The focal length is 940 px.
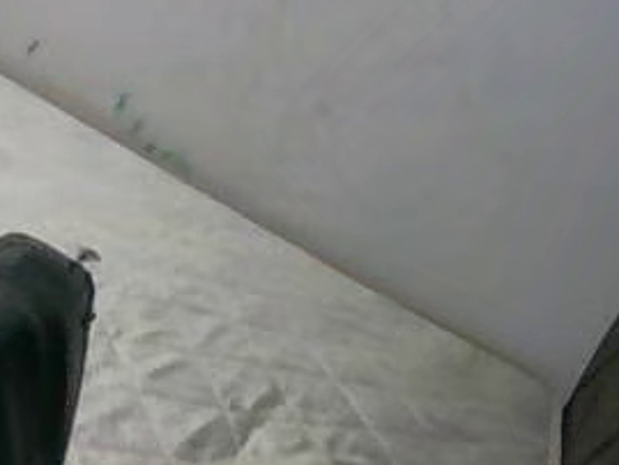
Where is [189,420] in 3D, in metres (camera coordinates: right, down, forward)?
(-0.112, 0.176, 0.876)

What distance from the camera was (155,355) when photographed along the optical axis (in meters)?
0.954

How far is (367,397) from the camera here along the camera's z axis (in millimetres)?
1076

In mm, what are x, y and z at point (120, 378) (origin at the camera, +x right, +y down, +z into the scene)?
(-178, 139, 886)

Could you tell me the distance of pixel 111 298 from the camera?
102.6cm

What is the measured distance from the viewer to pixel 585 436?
3.522 feet

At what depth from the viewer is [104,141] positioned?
1.482m

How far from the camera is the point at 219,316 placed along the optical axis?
110.4cm

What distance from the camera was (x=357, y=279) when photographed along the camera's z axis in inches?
56.40

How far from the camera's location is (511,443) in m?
1.129

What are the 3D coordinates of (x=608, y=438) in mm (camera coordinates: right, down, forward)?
(318, 219, 986)

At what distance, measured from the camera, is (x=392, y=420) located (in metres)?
1.056
